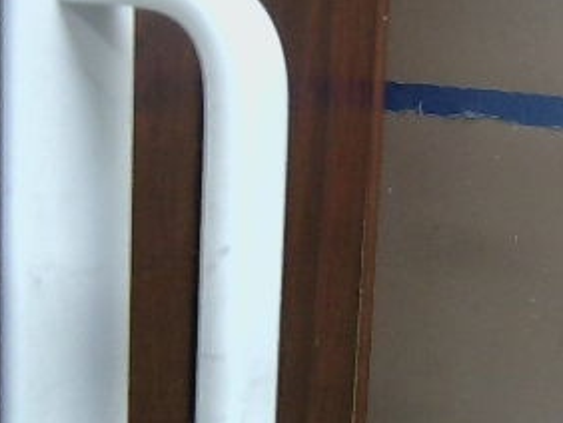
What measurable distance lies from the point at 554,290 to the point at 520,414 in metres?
0.042

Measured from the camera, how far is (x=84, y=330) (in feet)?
0.507

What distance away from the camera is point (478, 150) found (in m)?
0.281

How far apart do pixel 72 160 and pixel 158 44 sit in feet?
0.114

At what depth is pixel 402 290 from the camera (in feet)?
0.982

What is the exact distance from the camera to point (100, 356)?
6.26 inches

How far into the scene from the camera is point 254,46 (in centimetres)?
13.2

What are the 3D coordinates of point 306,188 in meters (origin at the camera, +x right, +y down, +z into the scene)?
(0.007, -0.006, 0.242)

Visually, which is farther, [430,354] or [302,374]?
[430,354]

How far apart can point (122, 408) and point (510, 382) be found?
158 mm

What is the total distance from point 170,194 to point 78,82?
1.54 inches

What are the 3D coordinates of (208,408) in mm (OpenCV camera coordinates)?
(-10, 29, 140)

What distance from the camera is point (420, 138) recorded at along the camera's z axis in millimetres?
289

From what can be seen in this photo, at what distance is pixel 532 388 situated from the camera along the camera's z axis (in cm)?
28.6

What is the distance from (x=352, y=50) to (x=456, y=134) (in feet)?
0.153

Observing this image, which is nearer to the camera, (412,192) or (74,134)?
(74,134)

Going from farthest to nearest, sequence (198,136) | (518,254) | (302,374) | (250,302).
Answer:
(518,254) > (302,374) > (198,136) > (250,302)

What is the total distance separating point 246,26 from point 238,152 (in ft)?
0.059

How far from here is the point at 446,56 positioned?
0.281 m

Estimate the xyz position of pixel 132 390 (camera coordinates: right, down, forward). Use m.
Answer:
(-0.027, 0.033, 0.180)

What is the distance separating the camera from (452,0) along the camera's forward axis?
0.908ft

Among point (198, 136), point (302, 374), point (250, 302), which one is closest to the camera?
point (250, 302)
